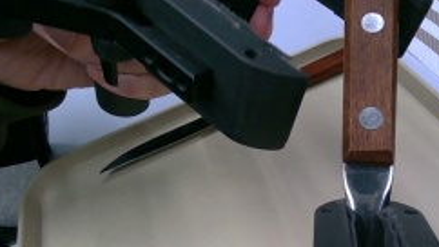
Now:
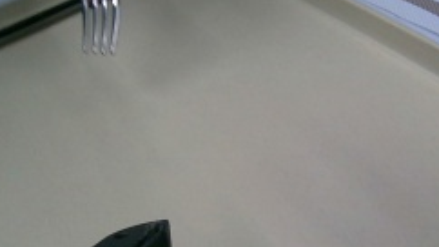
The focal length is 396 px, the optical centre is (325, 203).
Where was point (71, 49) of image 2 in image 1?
[229, 164]
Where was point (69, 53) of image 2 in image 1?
[227, 168]
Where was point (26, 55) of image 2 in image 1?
[189, 162]
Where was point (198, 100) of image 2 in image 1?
out of view
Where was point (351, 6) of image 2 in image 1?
out of view
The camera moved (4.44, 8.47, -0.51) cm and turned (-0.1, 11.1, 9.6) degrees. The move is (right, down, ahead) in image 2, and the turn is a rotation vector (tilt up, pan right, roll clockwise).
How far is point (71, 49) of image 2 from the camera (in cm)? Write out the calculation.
Same point in image 1: (229, 164)
Lens distortion: small
With the camera's turn undone = (229, 164) rotated by (0.1, -11.1, -9.6) degrees = (137, 185)
Shift in y = 185 - 49 = 136 px
Pixels from centre = 185 - 203 = -18 px
Depth = (focal length × move down - pixels from centre × move ahead) / shift = (396 × 8.47 - (-18) × (-0.51)) / 136 = (3354.12 - 9.18) / 136 = 3344.94 / 136 = 24.6 cm
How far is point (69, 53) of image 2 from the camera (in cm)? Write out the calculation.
Same point in image 1: (227, 168)
Lens distortion: small
With the camera's turn undone = (227, 168) rotated by (0.1, -11.1, -9.6) degrees = (136, 190)
Shift in y = 190 - 53 = 137 px
Pixels from centre = 190 - 203 = -13 px
Depth = (focal length × move down - pixels from centre × move ahead) / shift = (396 × 8.47 - (-13) × (-0.51)) / 137 = (3354.12 - 6.63) / 137 = 3347.49 / 137 = 24.4 cm
